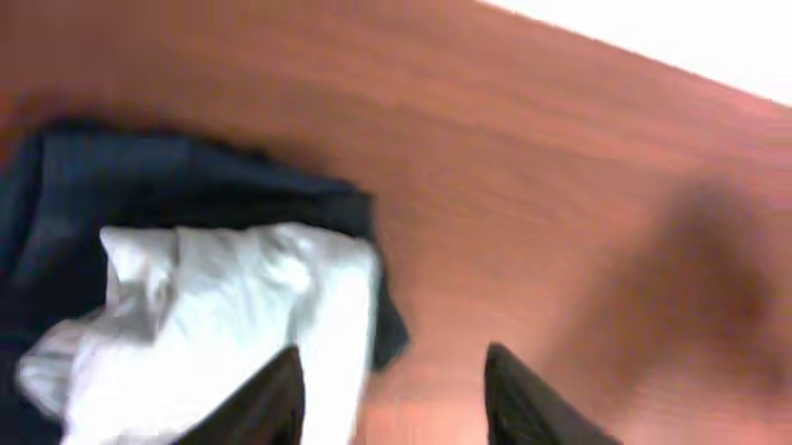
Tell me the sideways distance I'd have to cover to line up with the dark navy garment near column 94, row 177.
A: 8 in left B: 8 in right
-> A
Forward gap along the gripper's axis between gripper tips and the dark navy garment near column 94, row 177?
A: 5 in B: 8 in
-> B
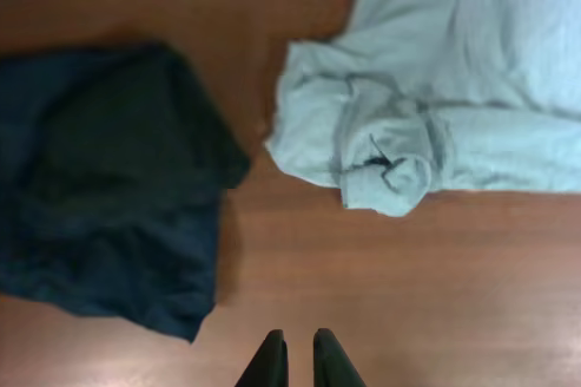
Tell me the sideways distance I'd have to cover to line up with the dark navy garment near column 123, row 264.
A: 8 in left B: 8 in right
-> A
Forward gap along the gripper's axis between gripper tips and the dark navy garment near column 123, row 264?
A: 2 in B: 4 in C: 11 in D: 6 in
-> C
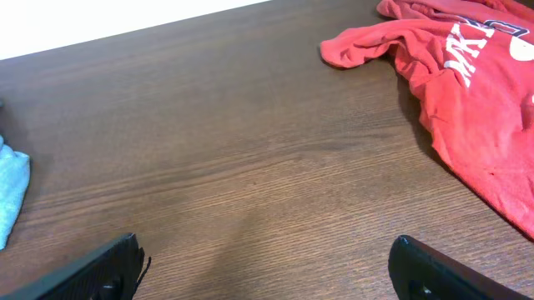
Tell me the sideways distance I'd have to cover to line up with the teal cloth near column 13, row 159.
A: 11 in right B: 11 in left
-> B
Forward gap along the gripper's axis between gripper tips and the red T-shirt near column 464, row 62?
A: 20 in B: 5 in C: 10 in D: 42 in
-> C
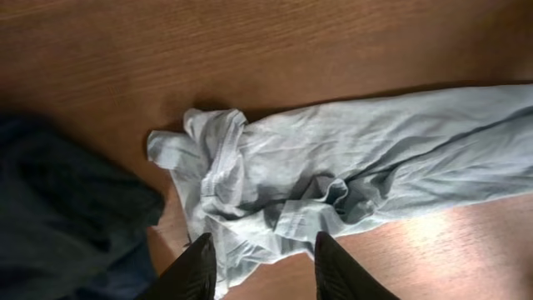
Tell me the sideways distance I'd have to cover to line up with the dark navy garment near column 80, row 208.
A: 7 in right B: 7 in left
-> B
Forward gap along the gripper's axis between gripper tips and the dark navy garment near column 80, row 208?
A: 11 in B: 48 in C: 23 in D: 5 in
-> D
